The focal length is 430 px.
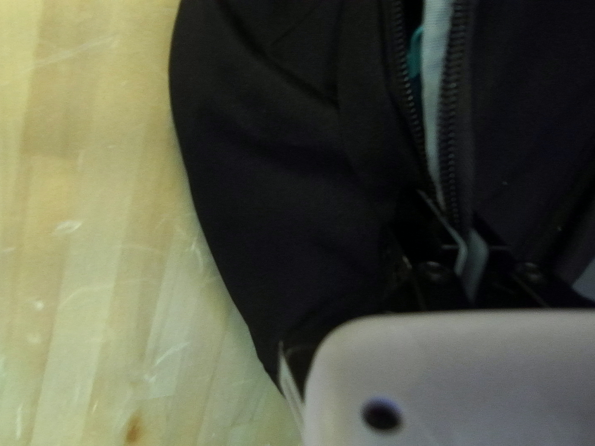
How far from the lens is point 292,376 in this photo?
9.9cm

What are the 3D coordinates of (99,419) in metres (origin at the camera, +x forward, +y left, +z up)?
(0.254, 0.120, -0.119)

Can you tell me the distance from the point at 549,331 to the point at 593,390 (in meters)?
0.02

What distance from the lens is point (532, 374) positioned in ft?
0.25

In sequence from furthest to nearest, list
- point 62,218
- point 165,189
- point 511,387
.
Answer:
point 165,189
point 62,218
point 511,387

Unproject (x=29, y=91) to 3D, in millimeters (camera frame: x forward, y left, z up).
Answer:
(184, 121, 60)

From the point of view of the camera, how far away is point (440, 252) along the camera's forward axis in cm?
13.5

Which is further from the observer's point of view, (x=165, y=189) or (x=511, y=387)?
(x=165, y=189)

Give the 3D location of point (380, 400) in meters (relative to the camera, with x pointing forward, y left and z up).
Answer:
(0.074, -0.014, -0.029)

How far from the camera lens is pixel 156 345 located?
266mm

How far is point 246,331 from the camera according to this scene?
313mm

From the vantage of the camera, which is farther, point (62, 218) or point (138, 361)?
point (138, 361)

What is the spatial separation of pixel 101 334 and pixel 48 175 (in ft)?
0.32

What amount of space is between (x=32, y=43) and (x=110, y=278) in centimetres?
12.4

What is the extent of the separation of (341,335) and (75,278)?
183mm

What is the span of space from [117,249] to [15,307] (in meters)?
0.06

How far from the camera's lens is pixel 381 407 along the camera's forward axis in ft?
0.24

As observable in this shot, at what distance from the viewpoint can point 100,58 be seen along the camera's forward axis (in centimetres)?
20.0

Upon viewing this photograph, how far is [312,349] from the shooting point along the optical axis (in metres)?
0.10

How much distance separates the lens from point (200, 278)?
0.898 feet

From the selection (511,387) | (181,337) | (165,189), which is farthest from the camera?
(181,337)

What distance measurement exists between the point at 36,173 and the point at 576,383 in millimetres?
213

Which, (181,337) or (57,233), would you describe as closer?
(57,233)
